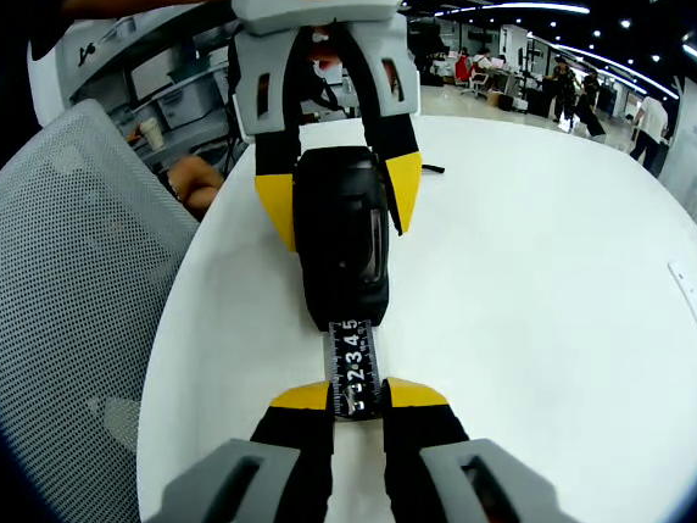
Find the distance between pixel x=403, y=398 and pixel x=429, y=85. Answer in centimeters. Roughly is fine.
537
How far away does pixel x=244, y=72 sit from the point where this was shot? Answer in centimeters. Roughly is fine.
10
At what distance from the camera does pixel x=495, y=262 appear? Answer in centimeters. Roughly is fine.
17
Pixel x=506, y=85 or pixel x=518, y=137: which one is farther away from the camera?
pixel x=506, y=85
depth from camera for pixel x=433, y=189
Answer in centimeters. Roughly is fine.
25
